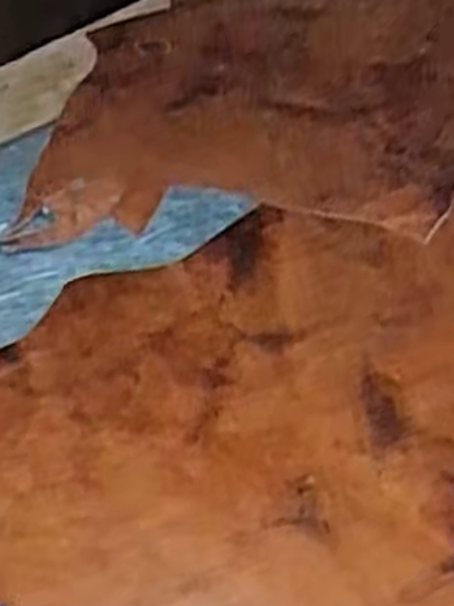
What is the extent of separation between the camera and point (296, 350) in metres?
0.60

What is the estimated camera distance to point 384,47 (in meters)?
0.79

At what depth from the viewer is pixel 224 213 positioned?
690 mm

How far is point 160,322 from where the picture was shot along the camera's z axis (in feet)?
2.02

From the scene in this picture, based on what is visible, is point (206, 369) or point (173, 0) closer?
point (206, 369)

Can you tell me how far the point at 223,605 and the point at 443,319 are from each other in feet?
0.74

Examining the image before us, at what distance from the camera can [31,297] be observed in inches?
25.33

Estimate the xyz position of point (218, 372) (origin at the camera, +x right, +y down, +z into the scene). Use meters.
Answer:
(-0.005, 0.039, 0.587)

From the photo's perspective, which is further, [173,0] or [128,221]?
[173,0]

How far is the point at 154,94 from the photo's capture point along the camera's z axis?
0.78m

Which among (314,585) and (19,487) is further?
(19,487)

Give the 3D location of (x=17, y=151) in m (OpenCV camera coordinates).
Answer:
(-0.149, -0.107, 0.747)

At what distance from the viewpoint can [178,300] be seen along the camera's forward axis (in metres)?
0.63

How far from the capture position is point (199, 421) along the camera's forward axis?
0.56 metres

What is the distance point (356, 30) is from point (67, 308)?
33.1cm

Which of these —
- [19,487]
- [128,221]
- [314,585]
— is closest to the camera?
[314,585]

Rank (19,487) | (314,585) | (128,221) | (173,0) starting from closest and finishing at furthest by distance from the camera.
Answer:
(314,585) → (19,487) → (128,221) → (173,0)

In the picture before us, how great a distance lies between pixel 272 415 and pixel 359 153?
0.726ft

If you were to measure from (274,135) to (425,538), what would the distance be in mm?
342

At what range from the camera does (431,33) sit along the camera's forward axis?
80.8 cm

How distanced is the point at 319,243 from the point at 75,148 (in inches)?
7.71

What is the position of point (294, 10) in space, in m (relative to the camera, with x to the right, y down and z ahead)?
(0.051, -0.223, 0.830)

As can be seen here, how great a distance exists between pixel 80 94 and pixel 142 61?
0.05m
